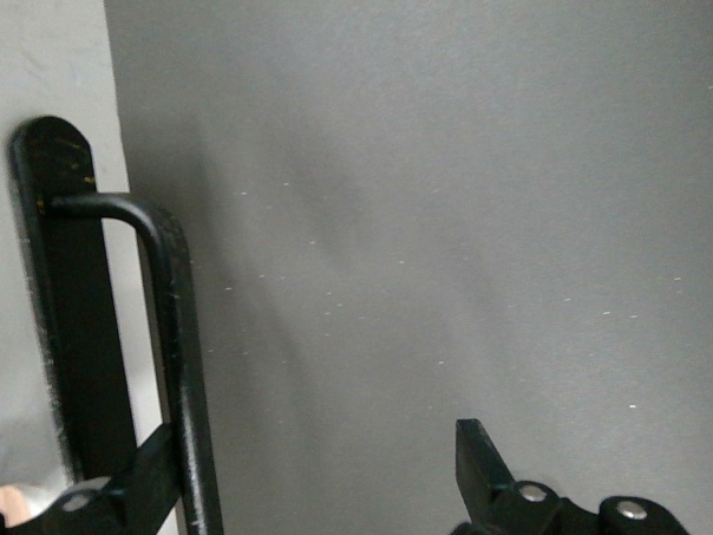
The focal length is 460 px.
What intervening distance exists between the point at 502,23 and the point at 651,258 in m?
0.154

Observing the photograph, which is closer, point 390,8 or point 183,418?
point 183,418

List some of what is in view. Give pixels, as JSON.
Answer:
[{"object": "black wire handle", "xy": [180, 343]}]

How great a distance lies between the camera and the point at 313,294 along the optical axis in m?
0.282

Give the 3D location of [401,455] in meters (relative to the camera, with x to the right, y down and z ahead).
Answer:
(0.030, 0.122, 0.295)

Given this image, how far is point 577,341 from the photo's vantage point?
0.270 meters

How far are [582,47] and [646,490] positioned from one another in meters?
0.265

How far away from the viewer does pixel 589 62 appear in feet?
0.801

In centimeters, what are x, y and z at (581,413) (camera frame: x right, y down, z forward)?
(13.8, 9.0, 27.7)

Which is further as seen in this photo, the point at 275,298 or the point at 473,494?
the point at 275,298

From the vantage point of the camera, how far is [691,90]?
0.242m

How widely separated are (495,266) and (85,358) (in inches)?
8.28

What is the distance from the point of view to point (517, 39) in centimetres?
24.6

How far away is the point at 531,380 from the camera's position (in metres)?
0.277

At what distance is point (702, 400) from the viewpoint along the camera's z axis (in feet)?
0.880

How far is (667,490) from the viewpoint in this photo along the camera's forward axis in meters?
0.280

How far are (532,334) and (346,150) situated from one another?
0.155 m
